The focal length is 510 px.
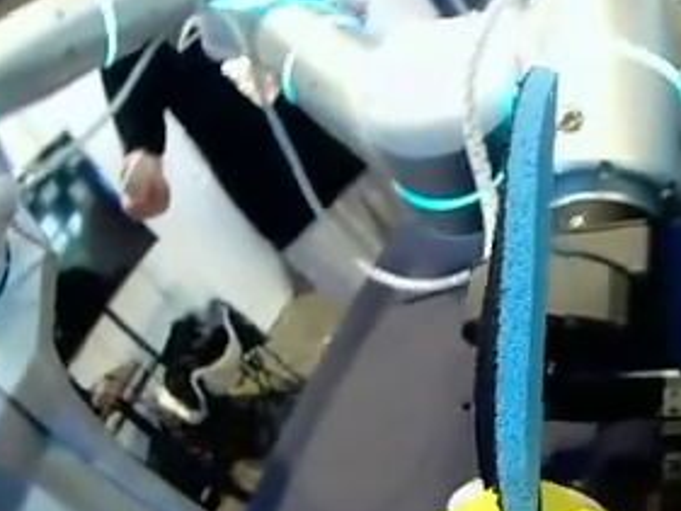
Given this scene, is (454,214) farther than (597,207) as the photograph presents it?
Yes

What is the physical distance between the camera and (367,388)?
1.639ft

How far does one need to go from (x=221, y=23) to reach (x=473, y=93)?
39.0 centimetres

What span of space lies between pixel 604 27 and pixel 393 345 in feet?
1.22

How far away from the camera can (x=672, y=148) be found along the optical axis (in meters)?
0.21

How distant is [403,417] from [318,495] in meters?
0.11

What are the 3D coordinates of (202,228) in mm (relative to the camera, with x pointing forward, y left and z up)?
(3154, 886, 174)

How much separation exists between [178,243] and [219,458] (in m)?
1.30

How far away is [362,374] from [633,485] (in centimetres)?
32.9

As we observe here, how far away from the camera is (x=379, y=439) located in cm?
42.7

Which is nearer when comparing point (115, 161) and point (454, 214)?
point (454, 214)

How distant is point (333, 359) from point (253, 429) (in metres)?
2.04

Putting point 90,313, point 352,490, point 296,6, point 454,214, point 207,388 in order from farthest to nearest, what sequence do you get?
point 90,313
point 207,388
point 296,6
point 352,490
point 454,214

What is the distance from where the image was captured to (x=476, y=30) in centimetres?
27.7

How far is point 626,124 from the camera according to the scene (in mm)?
208

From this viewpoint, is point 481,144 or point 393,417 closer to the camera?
point 481,144

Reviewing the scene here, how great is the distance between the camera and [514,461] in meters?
0.08

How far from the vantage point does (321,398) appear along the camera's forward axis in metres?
0.55

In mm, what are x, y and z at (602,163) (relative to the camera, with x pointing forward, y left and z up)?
(208, -116, 44)

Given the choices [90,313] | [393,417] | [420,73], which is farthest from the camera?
[90,313]

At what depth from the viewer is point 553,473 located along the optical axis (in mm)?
271

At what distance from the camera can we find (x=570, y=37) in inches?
9.55

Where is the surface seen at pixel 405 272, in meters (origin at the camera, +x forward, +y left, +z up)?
(0.623, -0.080, -0.021)
